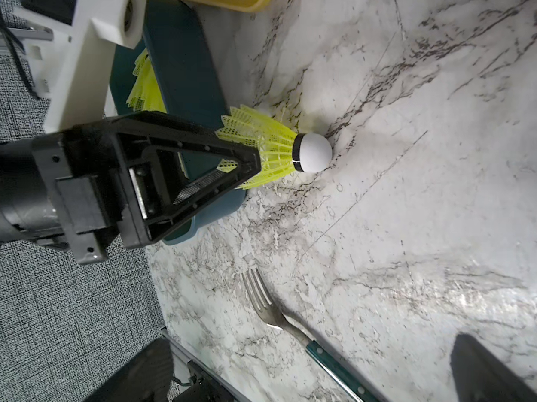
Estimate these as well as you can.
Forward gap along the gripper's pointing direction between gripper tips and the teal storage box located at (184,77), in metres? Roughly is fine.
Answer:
0.22 metres
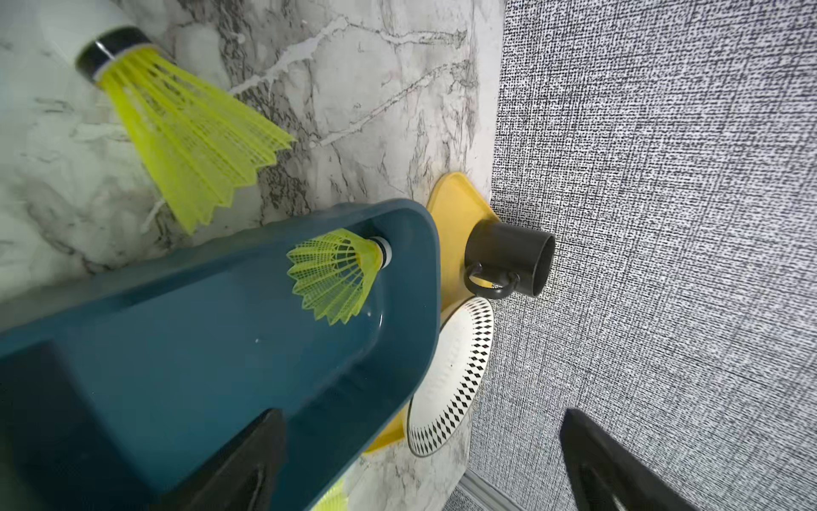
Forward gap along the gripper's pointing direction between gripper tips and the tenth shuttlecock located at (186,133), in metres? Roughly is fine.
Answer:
0.06 metres
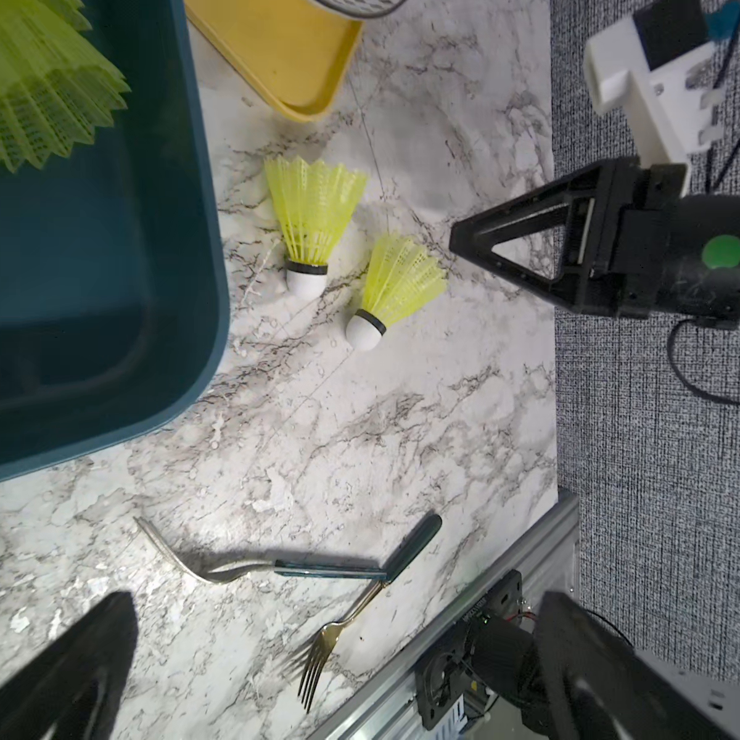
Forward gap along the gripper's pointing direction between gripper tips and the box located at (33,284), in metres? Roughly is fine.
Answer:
0.12 metres
